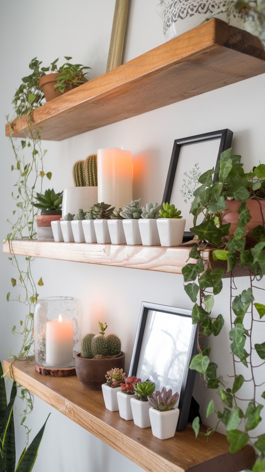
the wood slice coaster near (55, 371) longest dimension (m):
0.1
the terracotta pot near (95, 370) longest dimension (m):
0.1
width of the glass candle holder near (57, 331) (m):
0.1
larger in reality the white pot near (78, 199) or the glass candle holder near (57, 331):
glass candle holder
